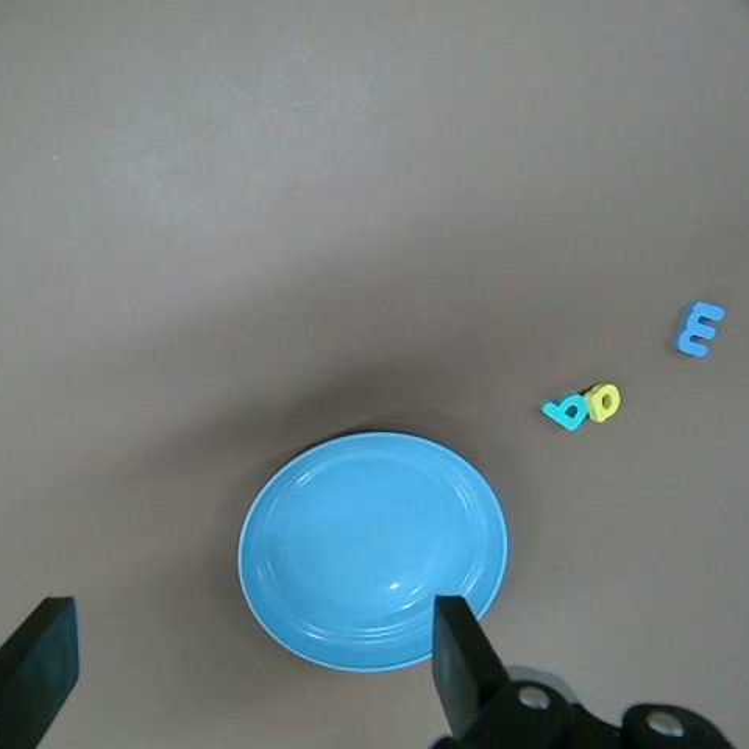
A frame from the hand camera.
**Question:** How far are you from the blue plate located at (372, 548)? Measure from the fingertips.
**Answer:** approximately 12.2in

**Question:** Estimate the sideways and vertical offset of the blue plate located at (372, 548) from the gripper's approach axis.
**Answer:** 2.7in right, 3.6in down

